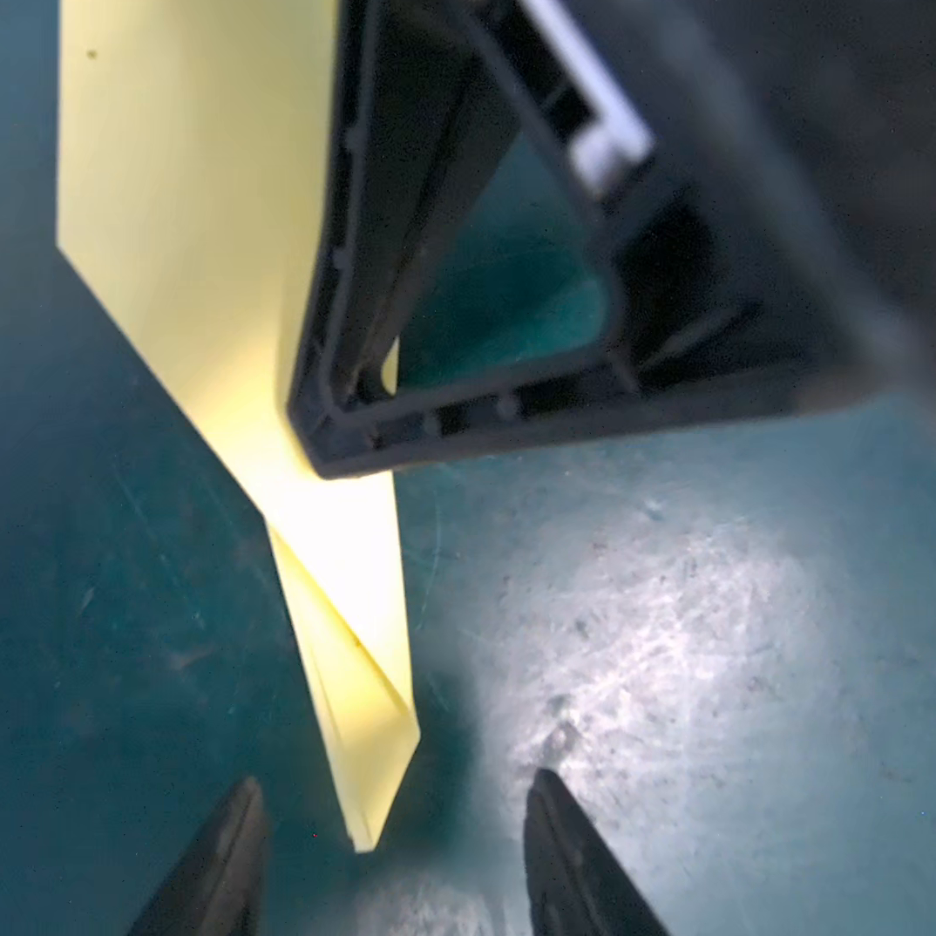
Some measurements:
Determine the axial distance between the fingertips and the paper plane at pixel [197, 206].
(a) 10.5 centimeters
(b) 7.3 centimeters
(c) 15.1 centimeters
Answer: b
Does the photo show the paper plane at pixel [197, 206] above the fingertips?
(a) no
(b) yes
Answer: b
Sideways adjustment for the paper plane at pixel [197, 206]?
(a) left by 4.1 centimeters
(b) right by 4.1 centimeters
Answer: a
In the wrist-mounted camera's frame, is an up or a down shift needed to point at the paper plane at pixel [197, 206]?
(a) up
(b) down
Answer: a
